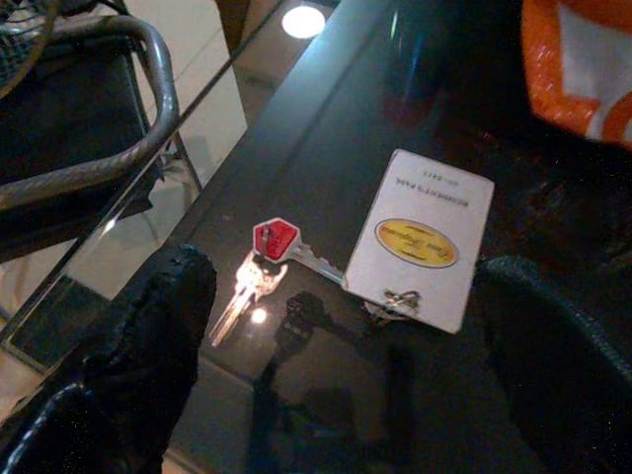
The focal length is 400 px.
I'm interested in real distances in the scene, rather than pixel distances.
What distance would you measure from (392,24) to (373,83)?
54mm

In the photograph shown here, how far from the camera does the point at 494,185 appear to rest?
0.631ft

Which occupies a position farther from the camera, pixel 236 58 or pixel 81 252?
pixel 236 58

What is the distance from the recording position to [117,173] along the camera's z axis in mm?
377

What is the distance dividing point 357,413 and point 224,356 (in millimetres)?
59

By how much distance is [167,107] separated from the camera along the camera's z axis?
435mm

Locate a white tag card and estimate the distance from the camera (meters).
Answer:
(420,237), 0.176 meters

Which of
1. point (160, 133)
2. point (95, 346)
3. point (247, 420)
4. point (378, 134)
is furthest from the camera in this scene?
point (160, 133)

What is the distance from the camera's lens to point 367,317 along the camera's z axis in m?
0.170

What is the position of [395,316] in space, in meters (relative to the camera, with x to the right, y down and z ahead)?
(0.034, 0.034, 0.164)

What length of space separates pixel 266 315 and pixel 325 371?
3.4 centimetres

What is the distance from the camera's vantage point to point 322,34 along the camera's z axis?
250 mm

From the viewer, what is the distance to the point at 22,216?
0.375 meters

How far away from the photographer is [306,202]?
19.5cm

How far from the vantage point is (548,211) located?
0.190m

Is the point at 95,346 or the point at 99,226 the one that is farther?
the point at 99,226

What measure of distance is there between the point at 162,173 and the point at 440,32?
18.8 cm

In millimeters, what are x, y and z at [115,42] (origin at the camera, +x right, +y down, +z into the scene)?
(-250, -245, 503)
